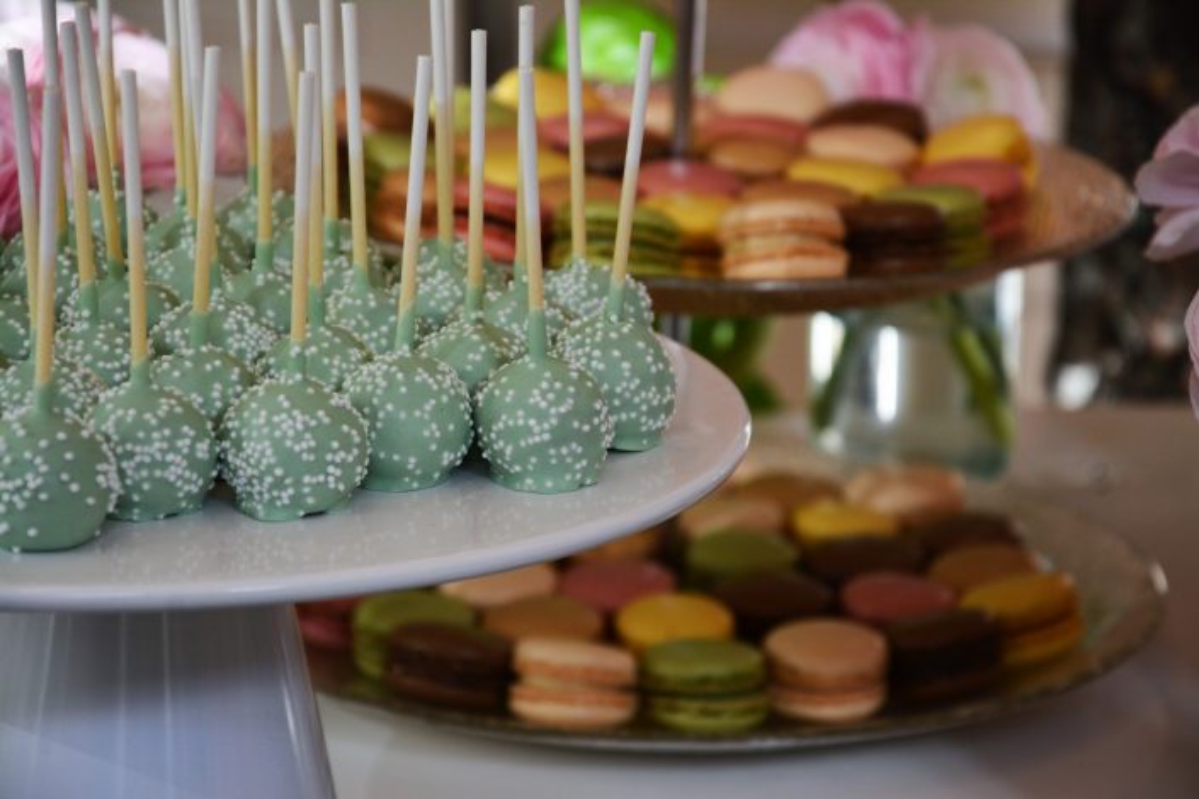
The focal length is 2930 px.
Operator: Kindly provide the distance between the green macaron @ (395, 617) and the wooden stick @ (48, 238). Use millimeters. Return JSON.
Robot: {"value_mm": 359}
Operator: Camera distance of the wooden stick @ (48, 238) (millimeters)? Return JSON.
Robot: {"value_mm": 775}
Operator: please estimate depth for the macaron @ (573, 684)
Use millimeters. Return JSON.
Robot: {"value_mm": 1061}
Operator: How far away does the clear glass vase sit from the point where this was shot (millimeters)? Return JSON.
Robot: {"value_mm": 1357}
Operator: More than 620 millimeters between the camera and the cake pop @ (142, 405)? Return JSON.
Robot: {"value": true}
